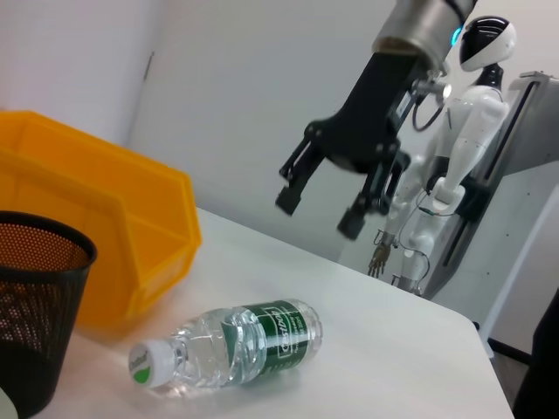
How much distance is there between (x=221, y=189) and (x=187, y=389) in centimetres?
49.4

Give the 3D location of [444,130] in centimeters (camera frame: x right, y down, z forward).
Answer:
(65.9, -31.5, 206.9)

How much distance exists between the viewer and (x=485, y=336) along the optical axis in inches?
83.45

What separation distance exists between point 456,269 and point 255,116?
59.00 inches

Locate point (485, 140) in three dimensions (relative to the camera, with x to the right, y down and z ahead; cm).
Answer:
(72.7, -24.7, 184.5)

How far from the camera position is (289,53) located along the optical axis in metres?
0.81

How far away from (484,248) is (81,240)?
193.6 centimetres

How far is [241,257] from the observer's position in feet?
2.33

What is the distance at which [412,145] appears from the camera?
105.42 inches

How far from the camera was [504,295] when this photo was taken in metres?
2.07

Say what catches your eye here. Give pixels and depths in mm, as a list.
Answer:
- holder (35, 315): 304 mm
- bin (106, 210): 398 mm
- bottle (228, 350): 395 mm

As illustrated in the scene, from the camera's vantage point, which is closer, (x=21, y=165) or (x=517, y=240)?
(x=21, y=165)

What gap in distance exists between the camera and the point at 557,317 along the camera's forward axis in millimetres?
1120

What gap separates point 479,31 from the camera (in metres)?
2.03

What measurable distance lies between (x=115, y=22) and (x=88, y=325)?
0.42 m

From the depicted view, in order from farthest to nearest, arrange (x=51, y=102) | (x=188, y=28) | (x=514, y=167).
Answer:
(x=514, y=167), (x=188, y=28), (x=51, y=102)

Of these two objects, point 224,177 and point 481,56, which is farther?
point 481,56

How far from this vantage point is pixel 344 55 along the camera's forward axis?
79.4 centimetres
